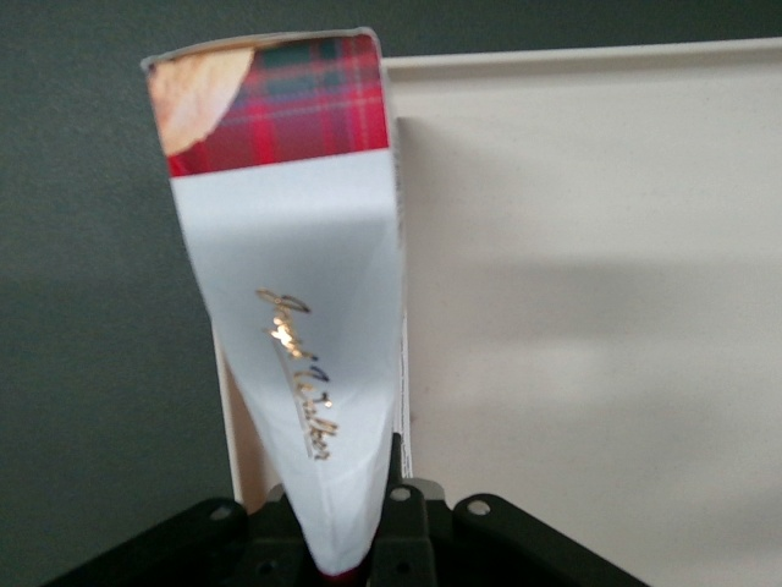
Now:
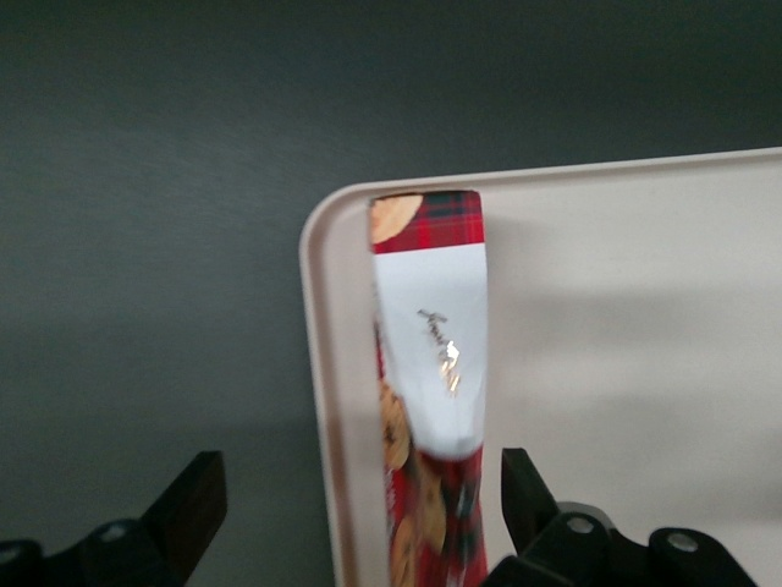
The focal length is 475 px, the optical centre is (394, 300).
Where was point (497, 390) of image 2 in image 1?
[482, 371]
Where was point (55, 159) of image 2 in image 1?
out of view
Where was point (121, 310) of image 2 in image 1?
out of view
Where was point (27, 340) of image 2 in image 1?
out of view
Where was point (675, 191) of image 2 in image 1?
[734, 100]
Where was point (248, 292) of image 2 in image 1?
[136, 231]
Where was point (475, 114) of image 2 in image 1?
out of view
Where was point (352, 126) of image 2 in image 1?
out of view
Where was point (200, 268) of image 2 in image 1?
[65, 194]
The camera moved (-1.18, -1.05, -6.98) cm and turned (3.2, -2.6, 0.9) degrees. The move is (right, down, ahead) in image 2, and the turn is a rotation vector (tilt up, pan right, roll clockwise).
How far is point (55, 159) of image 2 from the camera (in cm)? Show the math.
Same point in image 1: out of view, so can't triangulate
Depth ≈ 24.8 cm
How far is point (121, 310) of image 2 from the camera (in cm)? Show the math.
Same point in image 1: out of view, so can't triangulate
Depth ≈ 25.6 cm
